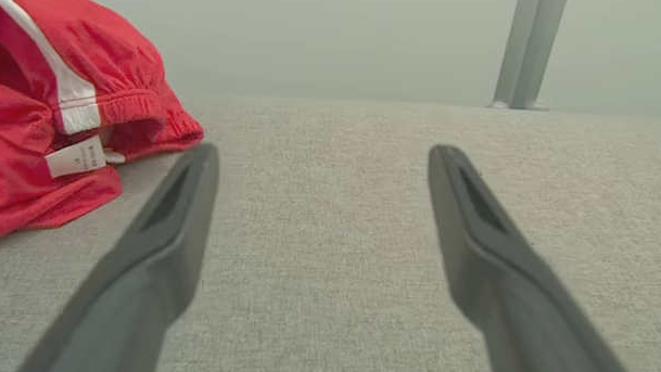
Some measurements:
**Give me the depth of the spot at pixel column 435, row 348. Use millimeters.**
approximately 250 millimeters

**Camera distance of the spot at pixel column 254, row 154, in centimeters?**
approximately 37.3 centimeters

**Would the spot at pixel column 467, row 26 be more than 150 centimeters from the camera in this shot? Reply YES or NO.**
NO

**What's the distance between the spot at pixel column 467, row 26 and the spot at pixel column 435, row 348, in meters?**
approximately 0.583 meters

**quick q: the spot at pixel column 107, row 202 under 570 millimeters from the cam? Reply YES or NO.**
YES

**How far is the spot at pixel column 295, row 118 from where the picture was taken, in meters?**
approximately 0.429 meters

